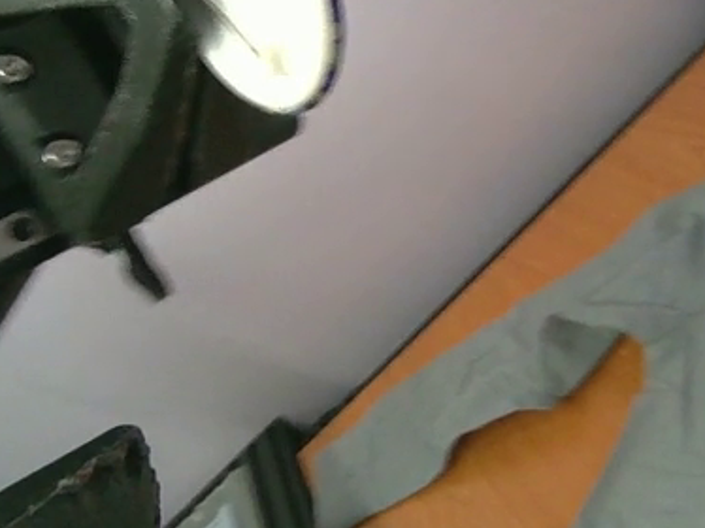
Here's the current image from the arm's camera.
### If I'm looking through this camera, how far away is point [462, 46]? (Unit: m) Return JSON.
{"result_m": 0.763}

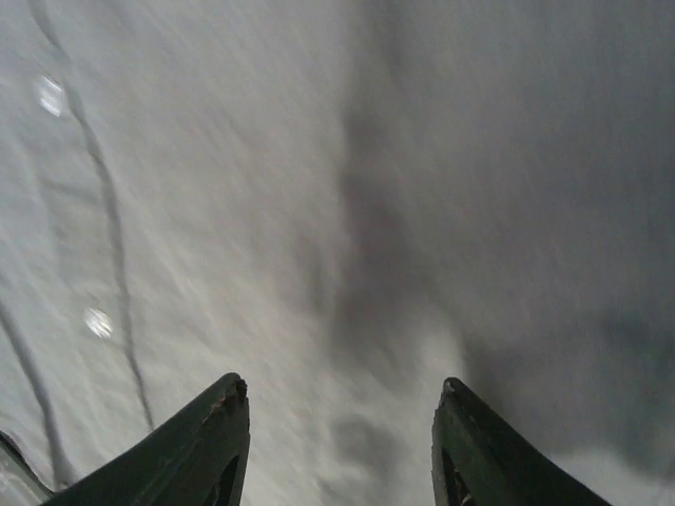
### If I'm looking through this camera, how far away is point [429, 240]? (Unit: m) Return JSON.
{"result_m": 0.098}

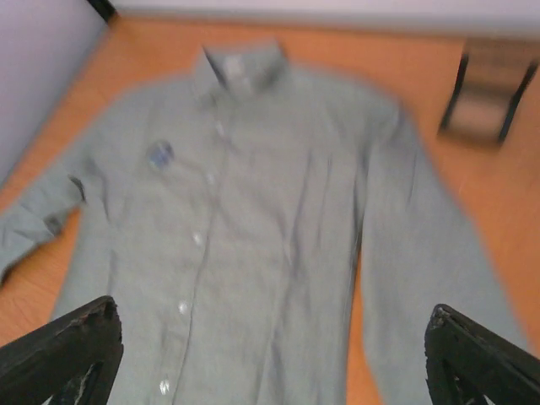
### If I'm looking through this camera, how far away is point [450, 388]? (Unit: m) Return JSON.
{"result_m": 0.084}

